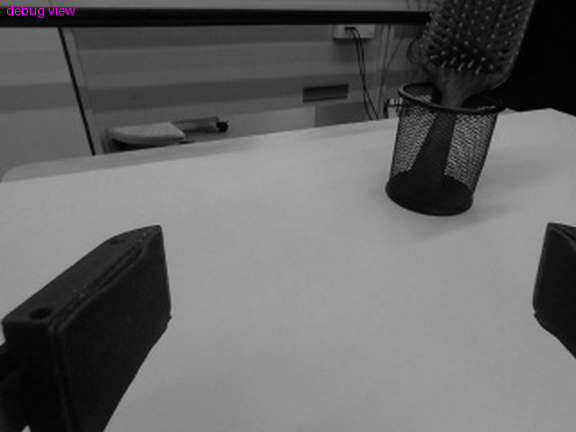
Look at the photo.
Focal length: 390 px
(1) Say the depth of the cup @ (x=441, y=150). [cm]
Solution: 31.6
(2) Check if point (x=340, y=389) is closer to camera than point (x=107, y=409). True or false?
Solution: false
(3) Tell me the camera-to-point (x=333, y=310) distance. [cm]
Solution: 24.5
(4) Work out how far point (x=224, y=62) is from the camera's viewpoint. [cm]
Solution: 142.3
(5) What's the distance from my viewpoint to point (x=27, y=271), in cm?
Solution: 27.6
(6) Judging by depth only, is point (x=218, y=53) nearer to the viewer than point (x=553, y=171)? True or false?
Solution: false
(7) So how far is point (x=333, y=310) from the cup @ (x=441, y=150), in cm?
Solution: 16.6
